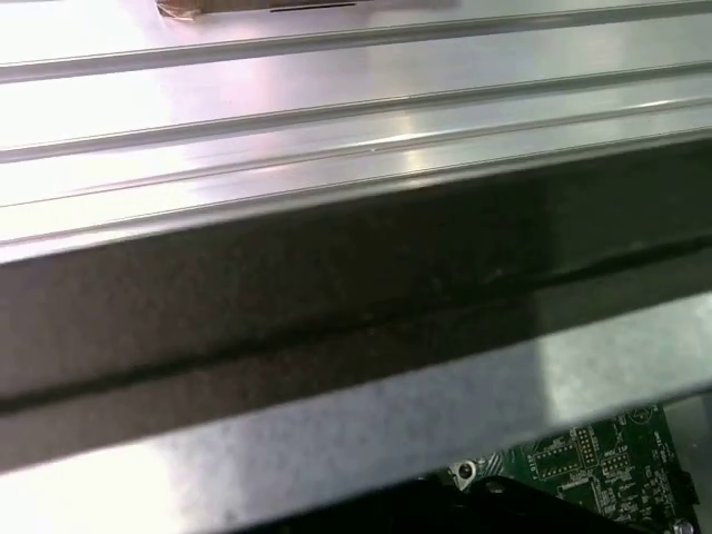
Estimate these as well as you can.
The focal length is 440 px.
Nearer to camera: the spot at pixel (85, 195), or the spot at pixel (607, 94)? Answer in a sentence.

That would be the spot at pixel (85, 195).

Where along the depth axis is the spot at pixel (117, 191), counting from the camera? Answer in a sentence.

I'd estimate 19.2 centimeters.

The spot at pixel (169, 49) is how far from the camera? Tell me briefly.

Looks like 20.6 centimeters.

